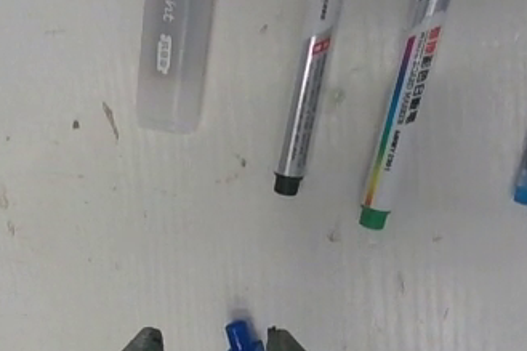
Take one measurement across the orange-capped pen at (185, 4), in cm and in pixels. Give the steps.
Physical span ≈ 2.5 cm
Endpoints: (144, 1), (214, 7)
Apparent span = √((214 − 144)² + (7 − 1)²) = 70 px
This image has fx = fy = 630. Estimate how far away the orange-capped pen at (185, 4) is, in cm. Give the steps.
Depth = focal length × physical span ÷ apparent span = 630 × 2.5 ÷ 70 = 22.5 cm
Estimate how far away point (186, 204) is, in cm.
24.6
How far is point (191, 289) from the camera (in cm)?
25.6
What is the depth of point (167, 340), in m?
0.268
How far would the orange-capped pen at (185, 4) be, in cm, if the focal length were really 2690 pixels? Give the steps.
Depth = focal length × physical span ÷ apparent span = 2690 × 2.5 ÷ 70 = 96.1 cm
